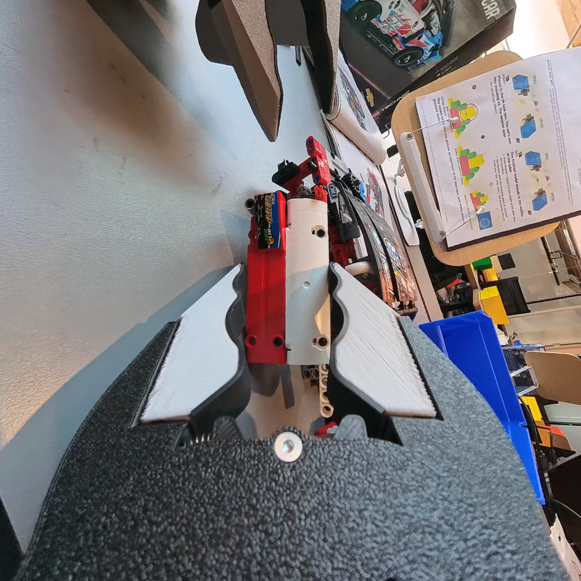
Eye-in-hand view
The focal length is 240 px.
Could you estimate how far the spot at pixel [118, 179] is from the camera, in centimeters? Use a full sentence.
The spot at pixel [118, 179] sits 11.6 centimeters from the camera.
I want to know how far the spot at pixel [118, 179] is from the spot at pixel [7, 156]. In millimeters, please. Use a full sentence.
The straight-line distance between the spot at pixel [118, 179] and the spot at pixel [7, 156] is 35 millimeters.
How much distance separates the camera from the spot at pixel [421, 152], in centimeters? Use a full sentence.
The camera is separated from the spot at pixel [421, 152] by 46.0 centimeters.
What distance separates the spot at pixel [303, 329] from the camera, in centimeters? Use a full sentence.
From the lens, the spot at pixel [303, 329] is about 13.9 centimeters away.
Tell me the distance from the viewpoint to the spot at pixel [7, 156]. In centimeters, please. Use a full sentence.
The camera sees the spot at pixel [7, 156] at a depth of 8.9 centimeters.
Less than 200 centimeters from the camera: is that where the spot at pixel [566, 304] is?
No
